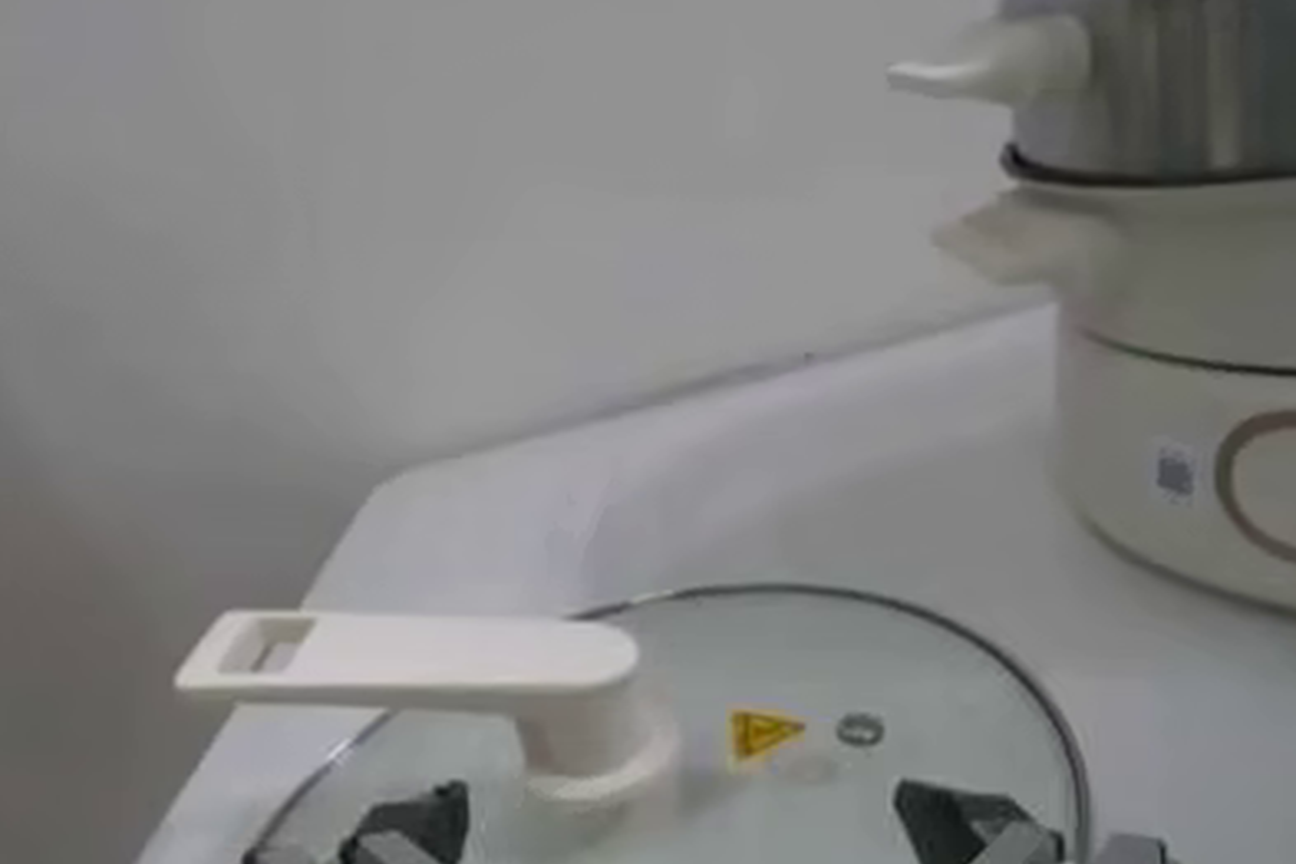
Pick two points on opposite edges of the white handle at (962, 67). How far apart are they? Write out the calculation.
True size ≈ 6.6 cm
Opposite edges: (888, 76), (1088, 54)
Apparent size = √((1088 − 888)² + (76 − 54)²) = 201 px
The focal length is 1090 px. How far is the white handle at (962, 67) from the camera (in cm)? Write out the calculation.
Depth = focal length × true size ÷ apparent size = 1090 × 6.6 ÷ 201 = 35.8 cm
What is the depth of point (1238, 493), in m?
0.343
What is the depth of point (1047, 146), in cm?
37.2
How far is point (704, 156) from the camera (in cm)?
69.5
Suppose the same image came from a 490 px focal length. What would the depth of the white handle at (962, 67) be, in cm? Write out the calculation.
Depth = focal length × true size ÷ apparent size = 490 × 6.6 ÷ 201 = 16.1 cm
